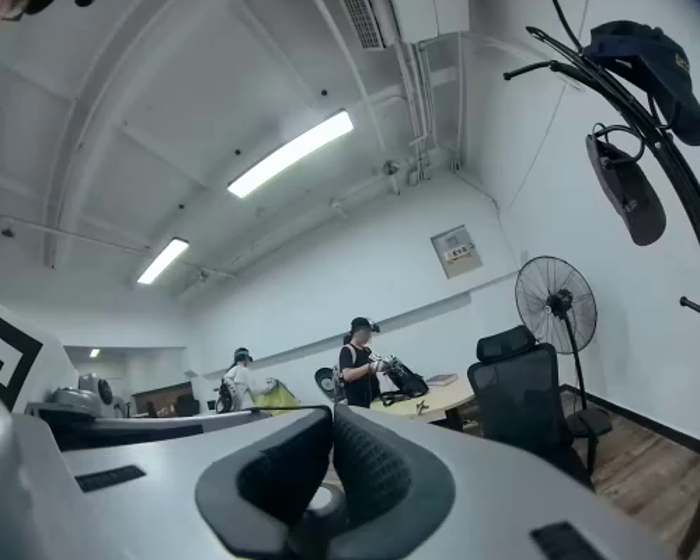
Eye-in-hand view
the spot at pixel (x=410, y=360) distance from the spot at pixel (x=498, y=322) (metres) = 1.2
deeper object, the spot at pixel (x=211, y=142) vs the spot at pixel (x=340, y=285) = spot at pixel (x=340, y=285)
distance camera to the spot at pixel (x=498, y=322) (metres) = 2.3
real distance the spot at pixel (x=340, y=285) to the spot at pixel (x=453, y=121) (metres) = 2.6
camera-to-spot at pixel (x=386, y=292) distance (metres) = 2.8
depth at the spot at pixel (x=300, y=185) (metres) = 2.8
